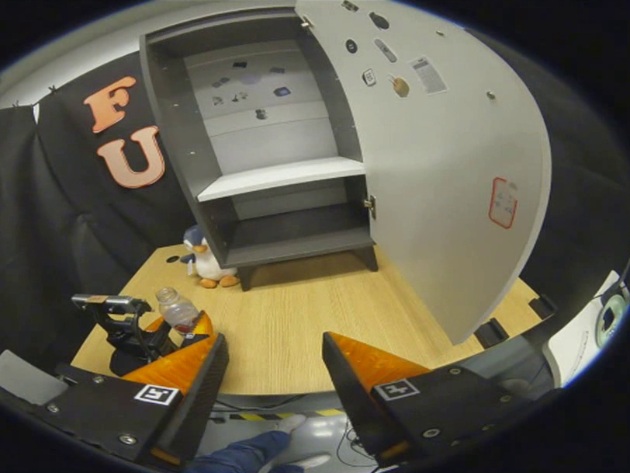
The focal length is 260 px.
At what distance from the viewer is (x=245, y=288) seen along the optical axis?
2.242 ft

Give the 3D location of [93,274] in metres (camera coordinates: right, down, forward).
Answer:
(-1.100, 0.215, 0.856)

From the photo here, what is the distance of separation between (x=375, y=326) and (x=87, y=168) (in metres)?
1.37

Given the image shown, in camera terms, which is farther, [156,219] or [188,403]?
[156,219]

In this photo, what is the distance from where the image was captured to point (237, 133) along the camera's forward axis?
0.76 metres

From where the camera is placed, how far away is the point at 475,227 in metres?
0.23

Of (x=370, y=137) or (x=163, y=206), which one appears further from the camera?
(x=163, y=206)

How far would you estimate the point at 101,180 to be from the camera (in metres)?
0.81

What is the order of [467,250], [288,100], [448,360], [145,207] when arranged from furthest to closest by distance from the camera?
[145,207] → [288,100] → [448,360] → [467,250]

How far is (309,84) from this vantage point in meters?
0.72

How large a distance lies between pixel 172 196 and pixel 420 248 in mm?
1039

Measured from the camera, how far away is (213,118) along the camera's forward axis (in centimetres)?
71.2

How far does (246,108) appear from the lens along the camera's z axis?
721 mm

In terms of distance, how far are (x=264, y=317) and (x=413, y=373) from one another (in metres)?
0.54

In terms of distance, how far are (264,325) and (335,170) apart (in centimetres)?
44.4

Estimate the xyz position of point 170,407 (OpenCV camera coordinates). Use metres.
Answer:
(-0.044, 0.065, 0.052)

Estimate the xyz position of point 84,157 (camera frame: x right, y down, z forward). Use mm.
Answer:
(-1054, -455, 725)

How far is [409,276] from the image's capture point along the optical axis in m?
0.45

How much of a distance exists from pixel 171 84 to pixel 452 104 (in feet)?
2.08

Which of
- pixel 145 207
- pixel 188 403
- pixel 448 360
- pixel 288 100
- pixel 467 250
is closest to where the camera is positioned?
pixel 188 403

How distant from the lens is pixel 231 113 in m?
0.72

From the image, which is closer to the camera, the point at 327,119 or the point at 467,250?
the point at 467,250

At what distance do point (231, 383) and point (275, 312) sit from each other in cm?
23.6
